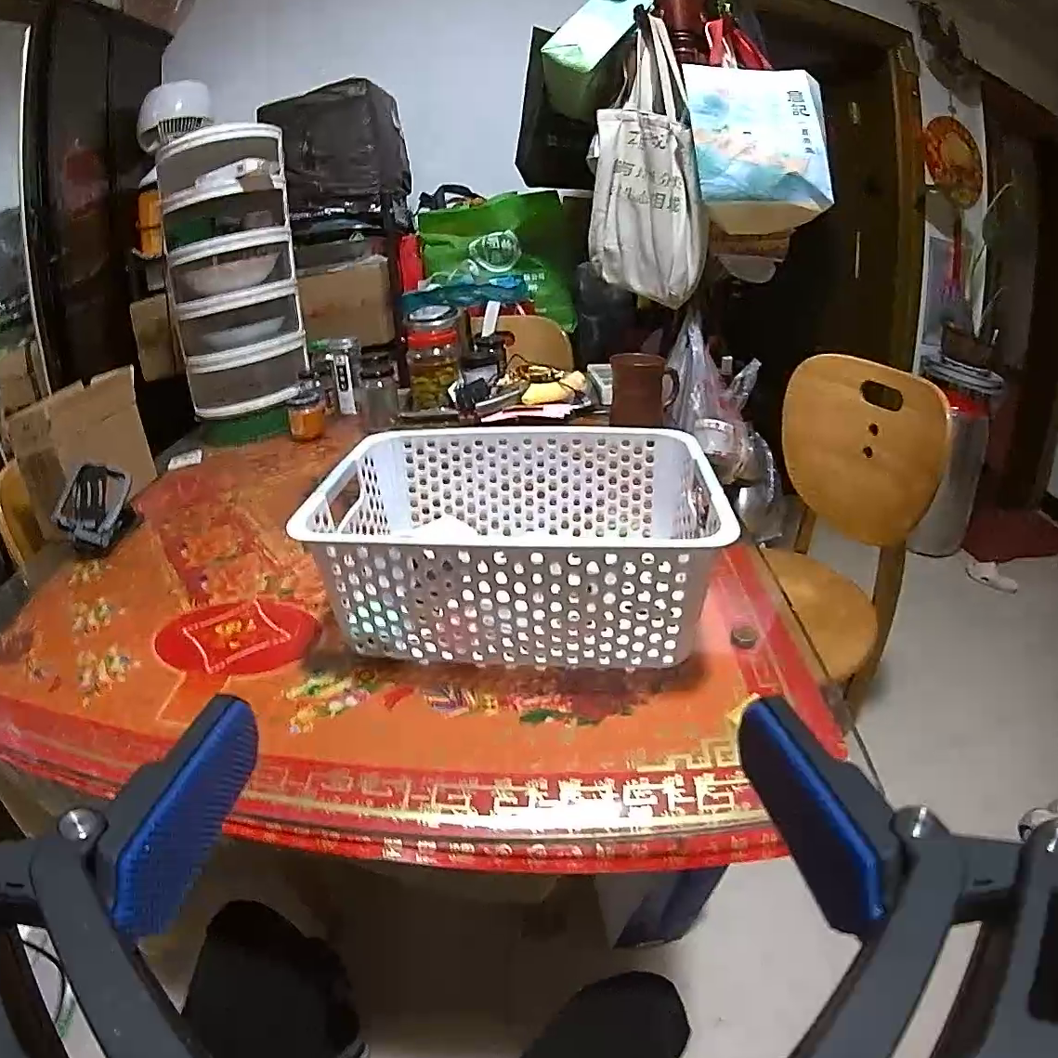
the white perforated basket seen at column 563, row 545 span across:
27.7 cm
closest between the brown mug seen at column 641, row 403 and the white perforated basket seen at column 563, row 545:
the white perforated basket
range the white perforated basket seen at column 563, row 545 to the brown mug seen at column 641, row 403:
58.4 cm
